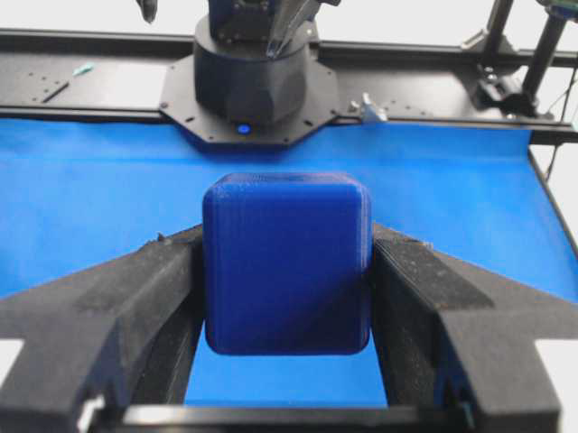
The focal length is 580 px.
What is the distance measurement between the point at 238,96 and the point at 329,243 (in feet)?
1.576

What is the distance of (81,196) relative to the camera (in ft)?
1.824

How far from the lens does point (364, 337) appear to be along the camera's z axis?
0.134m

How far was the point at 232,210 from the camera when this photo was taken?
0.129 m

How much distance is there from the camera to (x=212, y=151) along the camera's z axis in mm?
604

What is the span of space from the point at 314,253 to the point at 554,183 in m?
0.553

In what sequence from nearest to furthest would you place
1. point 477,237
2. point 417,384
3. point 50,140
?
point 417,384
point 477,237
point 50,140

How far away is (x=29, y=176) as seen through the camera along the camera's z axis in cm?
57.1

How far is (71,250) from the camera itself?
51.0 centimetres

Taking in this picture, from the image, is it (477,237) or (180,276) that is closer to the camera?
(180,276)

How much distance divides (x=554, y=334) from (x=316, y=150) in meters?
0.534

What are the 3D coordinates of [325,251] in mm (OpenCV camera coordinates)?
(11, 9, 130)

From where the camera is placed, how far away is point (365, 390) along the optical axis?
1.422 ft

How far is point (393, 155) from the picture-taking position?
0.617 m

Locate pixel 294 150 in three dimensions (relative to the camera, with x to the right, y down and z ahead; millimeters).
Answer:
(17, -66, 610)

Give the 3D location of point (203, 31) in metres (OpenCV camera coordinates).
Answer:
(-0.077, -0.188, 0.592)

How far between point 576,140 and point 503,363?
66.1 cm

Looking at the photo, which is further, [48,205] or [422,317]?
[48,205]

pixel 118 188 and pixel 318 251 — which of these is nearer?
pixel 318 251

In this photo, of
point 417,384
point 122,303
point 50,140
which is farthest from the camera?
point 50,140

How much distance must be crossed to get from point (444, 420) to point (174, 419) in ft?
0.116

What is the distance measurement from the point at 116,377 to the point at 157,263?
1.28 inches

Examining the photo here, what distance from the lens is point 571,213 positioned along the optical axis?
57.2 cm
